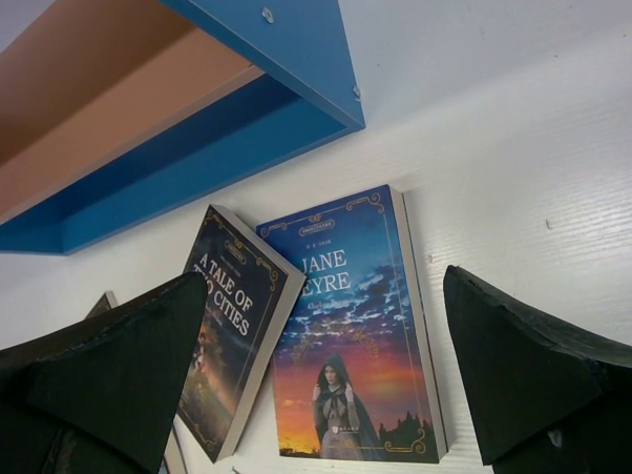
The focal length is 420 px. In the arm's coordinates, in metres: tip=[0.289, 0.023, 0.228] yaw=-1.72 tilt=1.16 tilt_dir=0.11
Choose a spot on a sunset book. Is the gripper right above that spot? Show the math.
Sunset book: pixel (353, 373)
Going straight down, the gripper lands at: (464, 295)
Gap right in the picture ≈ -0.082 m
Gap up in the picture ≈ -0.057 m
Picture right, in the arm's axes = (cos(yaw), sin(yaw)) = (cos(-1.72), sin(-1.72)) = (-0.149, -0.989)
Picture up, in the arm's axes = (-sin(yaw), cos(yaw)) = (0.989, -0.149)
Move = gap right * picture right + gap up * picture up = -0.082 * (-0.149, -0.989) + (-0.057) * (0.989, -0.149) = (-0.044, 0.090) m
Target = tip + move = (0.289, 0.023) + (-0.044, 0.090) = (0.245, 0.113) m
Length of the move = sqrt((-0.044)^2 + 0.090^2) = 0.100 m
Lined up (within 0.02 m)? 0.100 >= 0.02, so no
